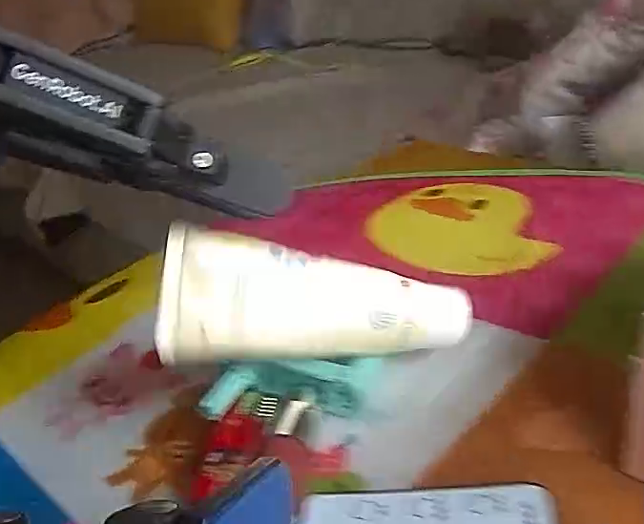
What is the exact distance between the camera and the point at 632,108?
449 millimetres

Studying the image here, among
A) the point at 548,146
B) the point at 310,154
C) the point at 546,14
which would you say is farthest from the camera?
the point at 546,14

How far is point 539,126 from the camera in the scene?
0.574m

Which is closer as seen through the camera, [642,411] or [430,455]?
[642,411]

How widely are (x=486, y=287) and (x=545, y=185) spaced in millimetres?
139

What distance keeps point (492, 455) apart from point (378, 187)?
0.872 ft

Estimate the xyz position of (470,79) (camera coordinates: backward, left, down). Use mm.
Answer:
(-986, -207, -264)

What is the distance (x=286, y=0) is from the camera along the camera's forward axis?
1.504 metres

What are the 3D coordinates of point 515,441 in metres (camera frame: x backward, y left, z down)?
(-0.255, -0.072, 0.068)

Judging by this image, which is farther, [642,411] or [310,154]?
[310,154]

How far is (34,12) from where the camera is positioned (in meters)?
1.884

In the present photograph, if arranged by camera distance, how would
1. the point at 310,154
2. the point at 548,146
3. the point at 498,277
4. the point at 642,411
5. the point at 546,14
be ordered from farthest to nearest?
the point at 546,14, the point at 310,154, the point at 548,146, the point at 498,277, the point at 642,411

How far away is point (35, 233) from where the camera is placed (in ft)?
4.090

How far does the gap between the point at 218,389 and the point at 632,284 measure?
21.3 centimetres

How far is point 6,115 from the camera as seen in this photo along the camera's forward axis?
0.589ft

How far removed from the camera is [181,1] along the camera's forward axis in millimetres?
1624

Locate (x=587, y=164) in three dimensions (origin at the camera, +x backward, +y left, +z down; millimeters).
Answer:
(-516, -201, -77)

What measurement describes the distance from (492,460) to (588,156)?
13.51 inches

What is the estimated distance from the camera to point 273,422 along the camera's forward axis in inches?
10.93

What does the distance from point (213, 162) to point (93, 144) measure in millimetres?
43

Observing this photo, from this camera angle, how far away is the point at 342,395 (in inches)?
11.07

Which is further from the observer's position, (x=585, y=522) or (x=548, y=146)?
(x=548, y=146)

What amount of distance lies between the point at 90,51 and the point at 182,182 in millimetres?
1749
